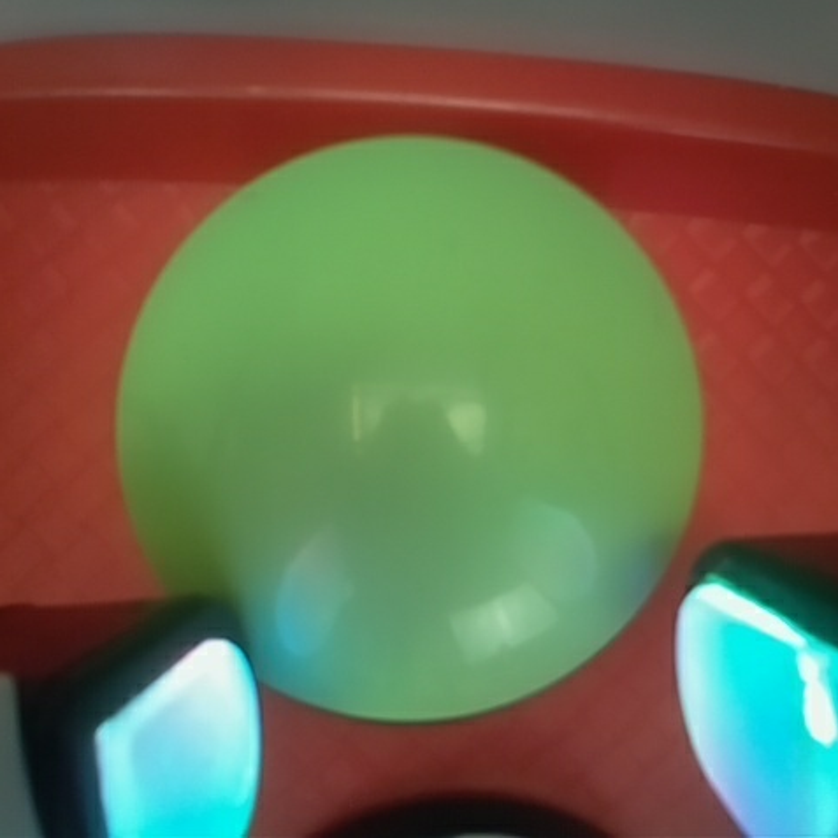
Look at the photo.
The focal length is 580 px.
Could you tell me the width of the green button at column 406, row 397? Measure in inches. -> about 2.7 in
